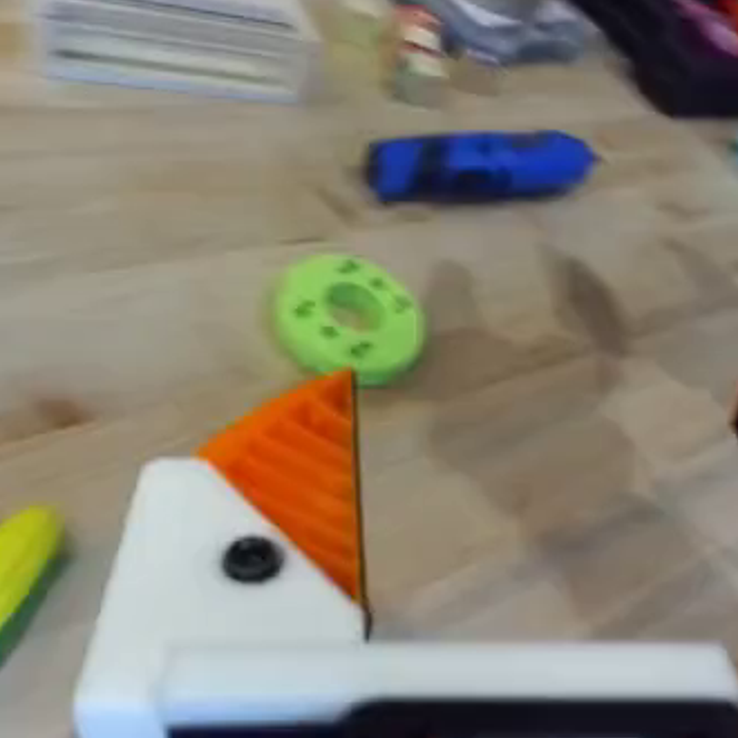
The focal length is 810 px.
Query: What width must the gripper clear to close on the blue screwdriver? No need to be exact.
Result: 5 centimetres.
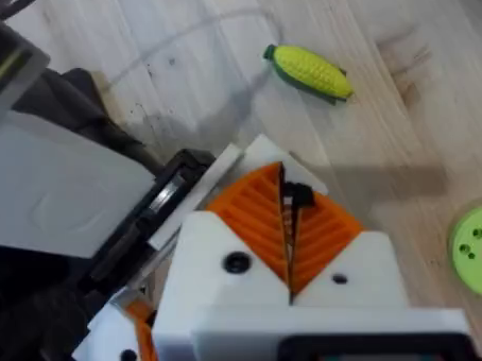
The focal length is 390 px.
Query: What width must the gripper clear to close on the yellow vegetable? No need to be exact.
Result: 4 centimetres.
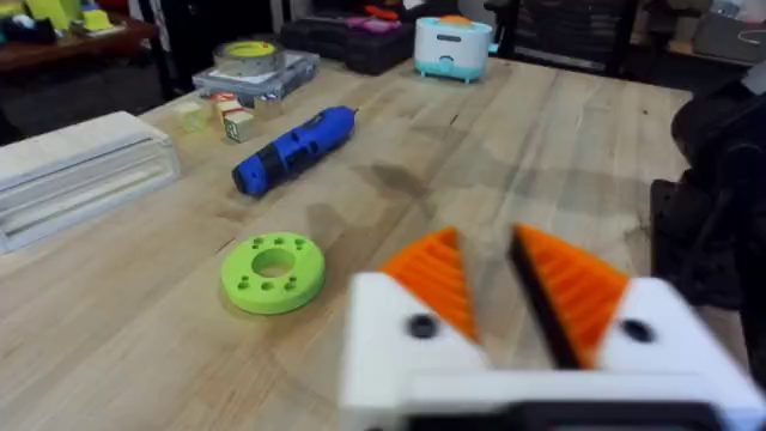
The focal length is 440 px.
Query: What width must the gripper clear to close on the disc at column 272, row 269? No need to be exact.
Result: 9 centimetres.
